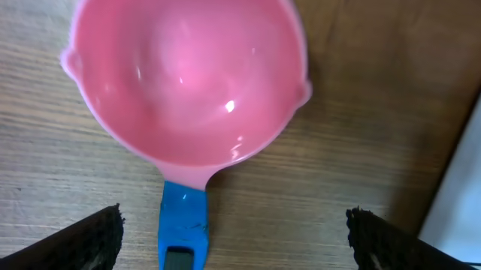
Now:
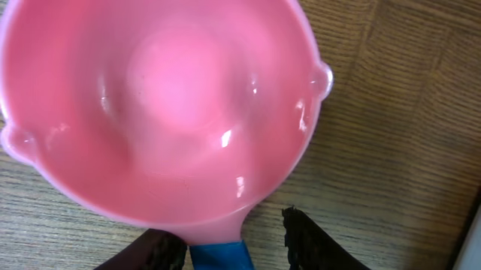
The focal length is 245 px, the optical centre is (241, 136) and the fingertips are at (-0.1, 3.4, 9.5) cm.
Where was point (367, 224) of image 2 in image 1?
[352, 169]
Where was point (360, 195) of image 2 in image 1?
[344, 144]
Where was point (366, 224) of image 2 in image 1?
[352, 169]
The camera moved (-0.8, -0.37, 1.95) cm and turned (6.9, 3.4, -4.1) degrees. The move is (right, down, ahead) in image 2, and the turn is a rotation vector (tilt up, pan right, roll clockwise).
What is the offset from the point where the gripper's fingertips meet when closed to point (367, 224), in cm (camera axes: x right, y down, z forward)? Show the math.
Same point in image 1: (352, 169)
Lens distortion: small
With the camera's turn undone = (352, 169) rotated by (-6.9, -3.4, 4.1) degrees = (334, 206)
Disparity in x = 334 - 367 = -33 px
Pixels from centre = 334 - 241 = 93 px
Depth = (focal length * move right - pixels from centre * move ahead) / disparity = (245 * (-0.8) - 93 * 1.95) / (-33) = (-196 - 181.35) / (-33) = -377.35 / (-33) = 11.4 cm
Right of the camera = (x - centre x) * depth / focal length = (367 - 241) * 11.4 / 245 = 5.9 cm
Down from the camera = (y - centre y) * depth / focal length = (224 - 136) * 11.4 / 245 = 4.1 cm
Offset = (right, down, depth) - fingertips = (5.9, 4.1, 11.4) - (-0.1, 3.4, 9.5) = (6.0, 0.7, 1.9) cm
Between the fingers? no
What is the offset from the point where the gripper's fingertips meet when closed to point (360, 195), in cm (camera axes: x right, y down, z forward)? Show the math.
Same point in image 1: (344, 144)
Lens distortion: small
With the camera's turn undone = (344, 144) rotated by (-6.9, -3.4, 4.1) degrees = (327, 180)
Disparity in x = 327 - 360 = -33 px
Pixels from centre = 327 - 241 = 86 px
Depth = (focal length * move right - pixels from centre * move ahead) / disparity = (245 * (-0.8) - 86 * 1.95) / (-33) = (-196 - 167.7) / (-33) = -363.7 / (-33) = 11.0 cm
Right of the camera = (x - centre x) * depth / focal length = (360 - 241) * 11.0 / 245 = 5.3 cm
Down from the camera = (y - centre y) * depth / focal length = (195 - 136) * 11.0 / 245 = 2.6 cm
Offset = (right, down, depth) - fingertips = (5.3, 2.6, 11.0) - (-0.1, 3.4, 9.5) = (5.4, -0.8, 1.5) cm
Between the fingers? no
